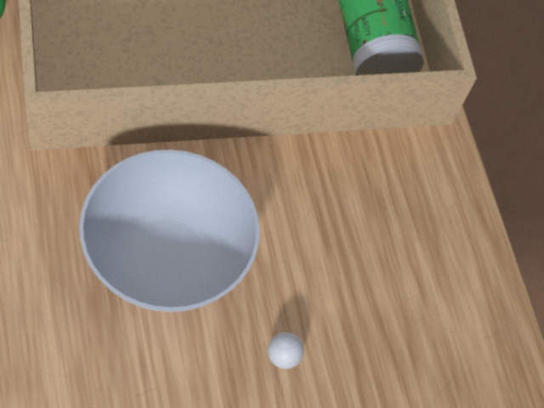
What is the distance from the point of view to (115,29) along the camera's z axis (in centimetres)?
97.3

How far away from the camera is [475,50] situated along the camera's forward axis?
1929 millimetres

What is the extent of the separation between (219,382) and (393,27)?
13.69 inches

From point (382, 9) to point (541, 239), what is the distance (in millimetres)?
917

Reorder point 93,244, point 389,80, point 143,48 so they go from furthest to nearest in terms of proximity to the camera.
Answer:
point 143,48
point 389,80
point 93,244

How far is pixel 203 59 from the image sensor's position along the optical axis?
970mm

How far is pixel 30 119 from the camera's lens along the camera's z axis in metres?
0.863

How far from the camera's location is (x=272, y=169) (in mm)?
930

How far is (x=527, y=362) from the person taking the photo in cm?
87.7

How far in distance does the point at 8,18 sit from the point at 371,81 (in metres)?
0.337

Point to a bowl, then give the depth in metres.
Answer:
[169,230], 0.884 metres

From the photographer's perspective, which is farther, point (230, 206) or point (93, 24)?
point (93, 24)

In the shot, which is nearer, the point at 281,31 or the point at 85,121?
the point at 85,121

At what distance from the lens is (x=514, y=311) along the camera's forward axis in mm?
897

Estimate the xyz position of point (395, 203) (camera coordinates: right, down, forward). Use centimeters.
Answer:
(10.8, 0.0, 93.1)

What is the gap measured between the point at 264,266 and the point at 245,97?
0.142 metres

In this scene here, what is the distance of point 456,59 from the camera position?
36.70 inches

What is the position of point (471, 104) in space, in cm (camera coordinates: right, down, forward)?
(35.2, -17.6, 187.1)
